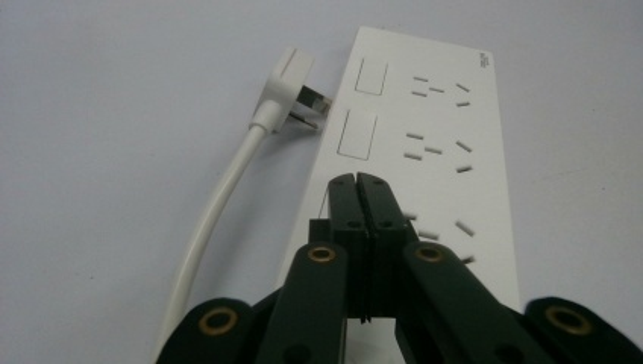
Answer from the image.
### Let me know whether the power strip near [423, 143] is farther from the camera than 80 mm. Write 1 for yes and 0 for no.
1

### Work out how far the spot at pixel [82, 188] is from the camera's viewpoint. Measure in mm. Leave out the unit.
155

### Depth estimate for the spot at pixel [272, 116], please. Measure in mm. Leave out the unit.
158

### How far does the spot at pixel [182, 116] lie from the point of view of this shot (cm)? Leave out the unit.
18.6

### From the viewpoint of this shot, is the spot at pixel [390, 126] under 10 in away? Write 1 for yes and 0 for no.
1

